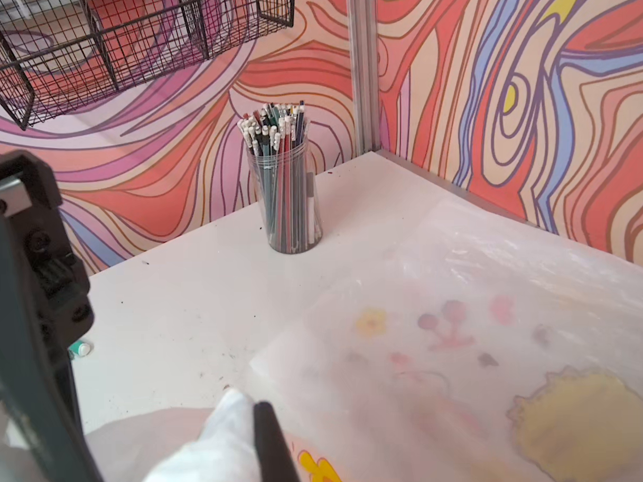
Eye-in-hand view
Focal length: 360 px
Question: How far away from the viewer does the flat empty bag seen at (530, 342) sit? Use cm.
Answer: 39.1 centimetres

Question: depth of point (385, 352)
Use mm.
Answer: 393 millimetres

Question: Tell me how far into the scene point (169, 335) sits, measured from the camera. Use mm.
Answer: 432 millimetres

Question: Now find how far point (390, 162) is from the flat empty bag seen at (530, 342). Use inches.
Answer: 14.5 inches

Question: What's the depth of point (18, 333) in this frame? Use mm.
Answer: 72 millimetres

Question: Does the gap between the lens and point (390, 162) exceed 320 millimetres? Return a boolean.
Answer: true

